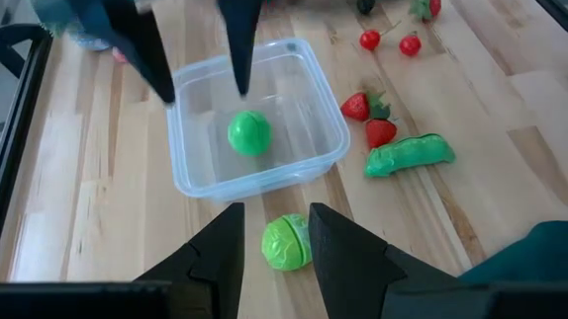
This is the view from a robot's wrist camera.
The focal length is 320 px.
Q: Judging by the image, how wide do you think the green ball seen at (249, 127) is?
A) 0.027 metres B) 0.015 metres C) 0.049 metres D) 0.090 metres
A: C) 0.049 metres
